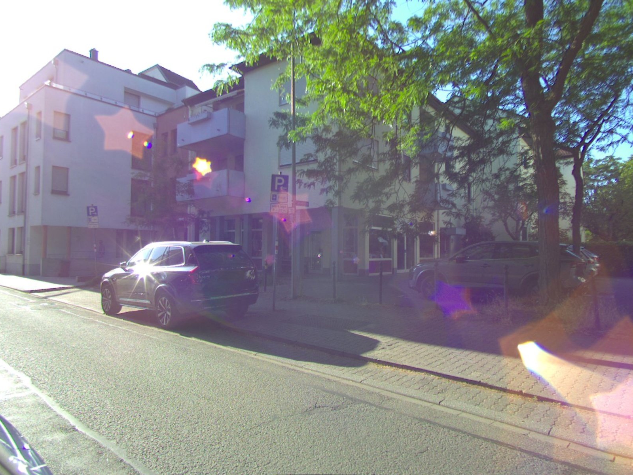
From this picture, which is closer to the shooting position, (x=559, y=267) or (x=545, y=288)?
(x=559, y=267)

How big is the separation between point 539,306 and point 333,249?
784 centimetres

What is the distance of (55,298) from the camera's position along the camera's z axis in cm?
1362

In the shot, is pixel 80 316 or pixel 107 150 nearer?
pixel 80 316

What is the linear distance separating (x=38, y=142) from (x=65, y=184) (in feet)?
8.27

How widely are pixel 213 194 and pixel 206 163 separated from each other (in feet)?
13.7

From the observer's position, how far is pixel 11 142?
25.0 metres

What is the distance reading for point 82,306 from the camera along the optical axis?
38.5 ft

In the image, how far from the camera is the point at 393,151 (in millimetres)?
11483

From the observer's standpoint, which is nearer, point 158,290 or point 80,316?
point 158,290

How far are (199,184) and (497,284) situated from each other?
46.9 feet

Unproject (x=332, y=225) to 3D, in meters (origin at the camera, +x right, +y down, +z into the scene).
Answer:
(0.76, -0.55, 18.33)

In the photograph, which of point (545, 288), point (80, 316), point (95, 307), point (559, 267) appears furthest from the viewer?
point (95, 307)

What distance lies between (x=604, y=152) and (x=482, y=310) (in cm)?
1305

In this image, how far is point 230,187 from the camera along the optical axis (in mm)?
18104

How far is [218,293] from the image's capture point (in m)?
8.00

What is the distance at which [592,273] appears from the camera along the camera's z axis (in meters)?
6.68

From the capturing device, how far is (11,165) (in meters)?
24.9

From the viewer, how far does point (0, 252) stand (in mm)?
25620

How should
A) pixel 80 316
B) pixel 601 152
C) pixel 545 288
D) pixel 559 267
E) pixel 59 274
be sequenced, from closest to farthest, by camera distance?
pixel 559 267
pixel 545 288
pixel 80 316
pixel 601 152
pixel 59 274

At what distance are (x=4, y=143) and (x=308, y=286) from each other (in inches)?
960

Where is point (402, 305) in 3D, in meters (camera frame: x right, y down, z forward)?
(2.18, 1.68, 10.01)

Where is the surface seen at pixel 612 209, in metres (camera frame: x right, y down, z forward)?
(16.95, -1.55, 22.46)
